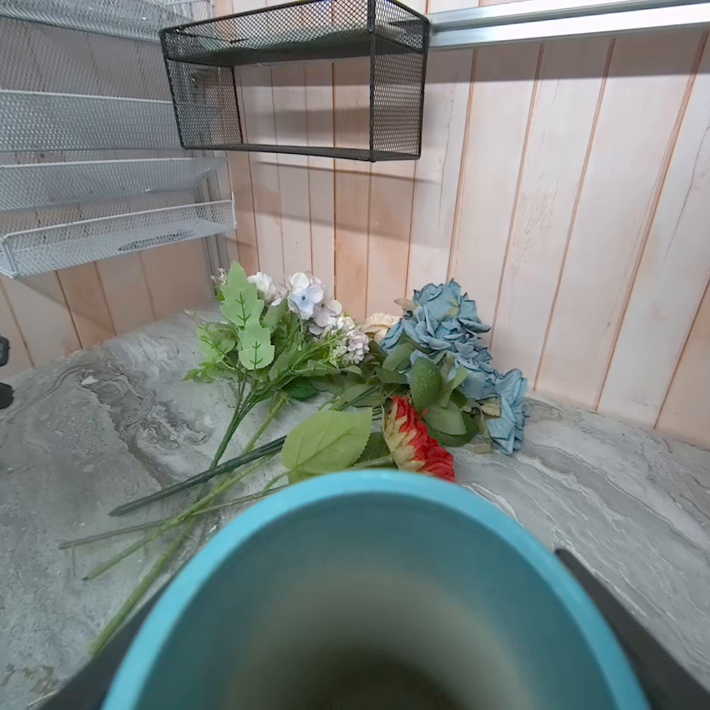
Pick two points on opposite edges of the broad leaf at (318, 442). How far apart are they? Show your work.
True size: about 7.6 cm
Edge pixels: (284, 443), (366, 442)
Size in the image = sqrt((366 - 284)^2 + (443 - 442)^2) = 82 px
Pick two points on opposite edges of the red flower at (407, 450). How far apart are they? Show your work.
True size: about 3.8 cm
Edge pixels: (394, 461), (428, 435)
Size in the image = sqrt((428 - 394)^2 + (461 - 435)^2) = 43 px
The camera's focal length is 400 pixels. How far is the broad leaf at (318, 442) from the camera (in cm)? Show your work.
Depth = focal length * true size / size in the image = 400 * 7.6 / 82 = 37.1 cm
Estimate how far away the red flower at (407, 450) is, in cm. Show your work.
Depth = focal length * true size / size in the image = 400 * 3.8 / 43 = 35.3 cm
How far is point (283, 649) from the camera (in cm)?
8.0
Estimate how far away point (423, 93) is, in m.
0.455
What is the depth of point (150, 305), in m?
0.732
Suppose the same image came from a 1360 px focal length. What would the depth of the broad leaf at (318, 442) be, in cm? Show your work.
Depth = focal length * true size / size in the image = 1360 * 7.6 / 82 = 126.0 cm
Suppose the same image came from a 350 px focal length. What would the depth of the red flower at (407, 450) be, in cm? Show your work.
Depth = focal length * true size / size in the image = 350 * 3.8 / 43 = 30.9 cm
